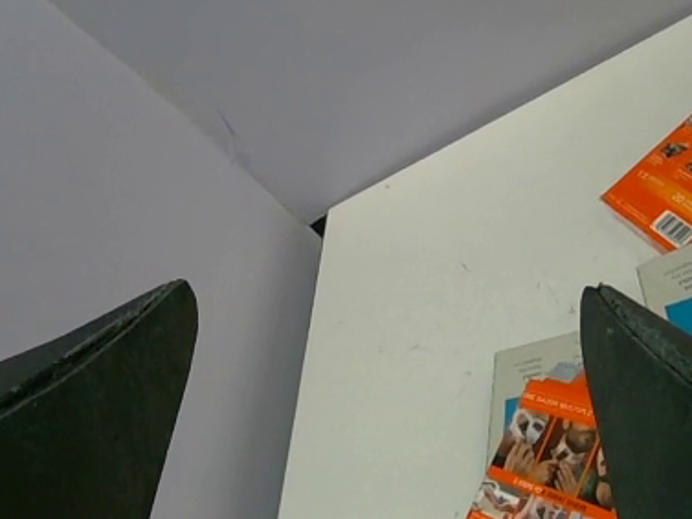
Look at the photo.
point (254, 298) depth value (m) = 0.784
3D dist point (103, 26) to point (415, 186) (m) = 0.356
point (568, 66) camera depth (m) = 0.707
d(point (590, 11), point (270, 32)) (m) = 0.313
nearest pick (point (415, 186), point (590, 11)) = point (590, 11)
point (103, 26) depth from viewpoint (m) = 0.727
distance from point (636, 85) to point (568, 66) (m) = 0.089
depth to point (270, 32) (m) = 0.714
